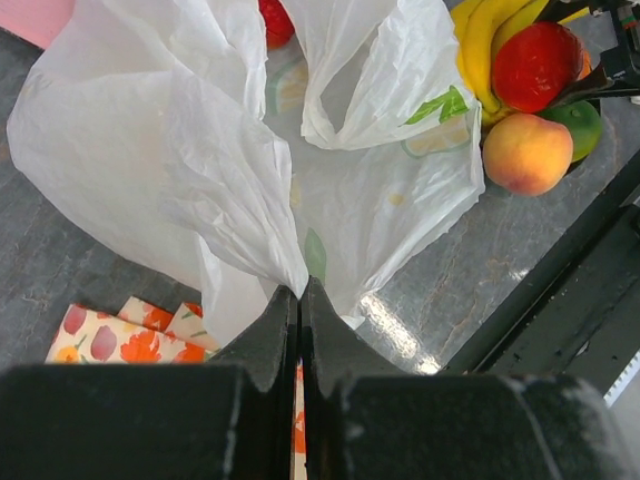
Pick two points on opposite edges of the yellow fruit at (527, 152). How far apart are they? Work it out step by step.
Actual span ≈ 7.3 cm
Edges: (514, 192), (539, 117)
Span in the image = √((539 − 514)² + (192 − 117)²) = 79 px
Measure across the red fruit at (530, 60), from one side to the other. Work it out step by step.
Actual span ≈ 6.6 cm
Edges: (510, 38), (559, 92)
Span in the image = √((559 − 510)² + (92 − 38)²) = 73 px
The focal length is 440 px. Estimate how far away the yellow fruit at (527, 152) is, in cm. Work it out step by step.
Distance = focal length × actual span ÷ span in the image = 440 × 7.3 ÷ 79 = 40.7 cm
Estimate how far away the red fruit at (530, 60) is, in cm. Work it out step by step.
Distance = focal length × actual span ÷ span in the image = 440 × 6.6 ÷ 73 = 39.8 cm
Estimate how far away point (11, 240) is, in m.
0.386
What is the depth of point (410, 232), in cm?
30.0
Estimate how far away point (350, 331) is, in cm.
9.8
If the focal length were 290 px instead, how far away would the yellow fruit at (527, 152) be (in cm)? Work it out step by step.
Distance = focal length × actual span ÷ span in the image = 290 × 7.3 ÷ 79 = 26.8 cm
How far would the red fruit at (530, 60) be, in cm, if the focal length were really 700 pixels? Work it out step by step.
Distance = focal length × actual span ÷ span in the image = 700 × 6.6 ÷ 73 = 63.3 cm
